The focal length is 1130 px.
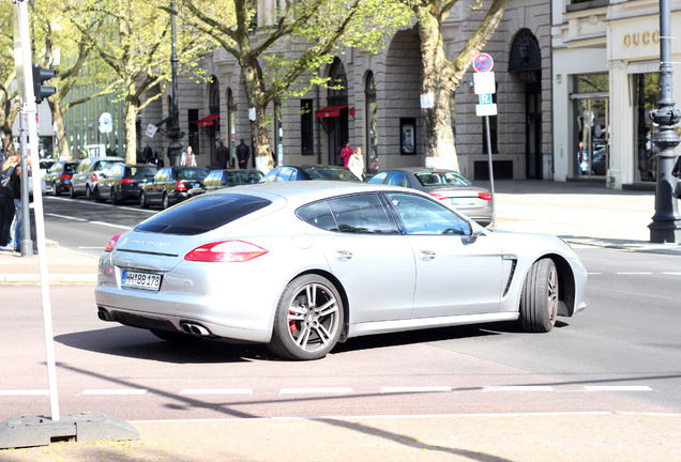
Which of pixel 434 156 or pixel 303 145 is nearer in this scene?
pixel 434 156

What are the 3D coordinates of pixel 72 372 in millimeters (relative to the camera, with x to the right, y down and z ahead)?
(-2036, 1077, 8586)

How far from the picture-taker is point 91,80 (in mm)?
64750

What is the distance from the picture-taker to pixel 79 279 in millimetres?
15453

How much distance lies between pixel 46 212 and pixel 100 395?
93.8 feet

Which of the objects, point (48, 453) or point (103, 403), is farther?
point (103, 403)

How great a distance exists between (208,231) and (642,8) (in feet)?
91.6

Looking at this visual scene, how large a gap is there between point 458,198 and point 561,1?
63.1 ft

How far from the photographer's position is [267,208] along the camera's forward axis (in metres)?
9.19

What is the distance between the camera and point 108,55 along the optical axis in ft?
177

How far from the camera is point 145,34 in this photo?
5197 centimetres

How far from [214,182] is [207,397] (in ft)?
75.8

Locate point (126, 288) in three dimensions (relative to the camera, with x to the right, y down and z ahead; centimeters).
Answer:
(-172, 46, 910)

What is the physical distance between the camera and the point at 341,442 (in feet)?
19.9

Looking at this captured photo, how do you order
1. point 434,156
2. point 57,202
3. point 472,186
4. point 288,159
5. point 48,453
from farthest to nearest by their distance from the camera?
1. point 288,159
2. point 57,202
3. point 434,156
4. point 472,186
5. point 48,453

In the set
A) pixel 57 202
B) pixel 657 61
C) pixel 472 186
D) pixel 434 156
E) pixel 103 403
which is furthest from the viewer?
pixel 57 202

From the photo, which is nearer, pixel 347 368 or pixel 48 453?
pixel 48 453

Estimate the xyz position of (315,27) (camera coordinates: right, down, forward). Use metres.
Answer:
(-0.74, -5.97, 33.09)

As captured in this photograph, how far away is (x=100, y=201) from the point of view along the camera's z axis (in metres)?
41.7

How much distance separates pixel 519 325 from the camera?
10.8 meters

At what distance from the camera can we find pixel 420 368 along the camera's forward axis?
885 cm

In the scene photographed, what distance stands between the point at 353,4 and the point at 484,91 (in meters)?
9.83

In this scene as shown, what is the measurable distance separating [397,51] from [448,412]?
141 feet
